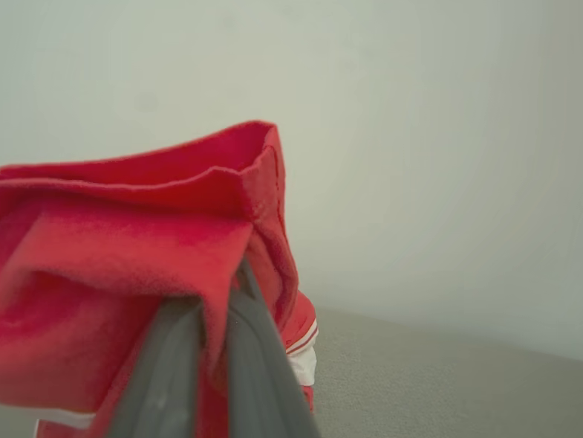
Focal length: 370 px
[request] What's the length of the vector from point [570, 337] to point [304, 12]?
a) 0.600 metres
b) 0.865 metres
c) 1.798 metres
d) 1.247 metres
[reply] b
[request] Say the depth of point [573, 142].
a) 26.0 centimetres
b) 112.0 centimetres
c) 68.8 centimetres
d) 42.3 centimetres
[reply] c
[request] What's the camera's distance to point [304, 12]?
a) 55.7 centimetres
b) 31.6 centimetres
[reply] a
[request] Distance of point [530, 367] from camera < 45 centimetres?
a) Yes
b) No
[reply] b
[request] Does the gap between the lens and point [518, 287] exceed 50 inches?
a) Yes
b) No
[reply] b
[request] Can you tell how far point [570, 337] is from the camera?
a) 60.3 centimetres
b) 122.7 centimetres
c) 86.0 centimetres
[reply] c
